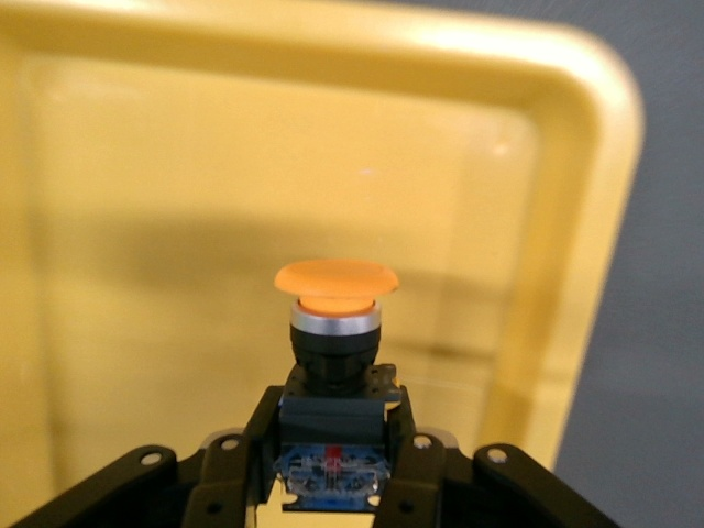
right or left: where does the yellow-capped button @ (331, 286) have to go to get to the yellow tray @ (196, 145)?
left
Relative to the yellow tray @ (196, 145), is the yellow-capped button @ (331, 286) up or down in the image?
down
